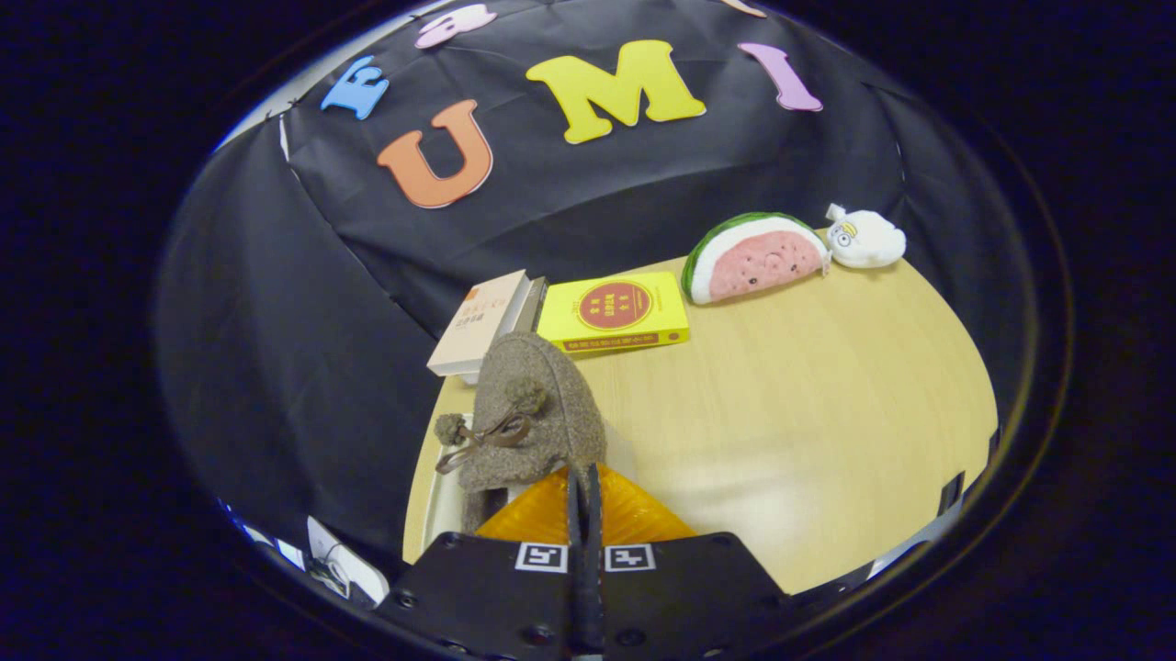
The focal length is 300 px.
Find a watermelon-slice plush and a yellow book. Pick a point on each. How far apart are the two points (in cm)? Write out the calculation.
Watermelon-slice plush: at (761, 251), depth ≈ 44.1 cm
Yellow book: at (606, 313), depth ≈ 53.2 cm
Offset across the image ≈ 29.7 cm
Depth offset = 53.2 − 44.1 = 9.1 cm
Total distance = √(offset across the image² + depth offset²) = √(29.7² + 9.1²) = 31.1 cm
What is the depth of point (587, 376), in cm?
50.3
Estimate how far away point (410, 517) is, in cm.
33.9
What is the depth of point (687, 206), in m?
0.67
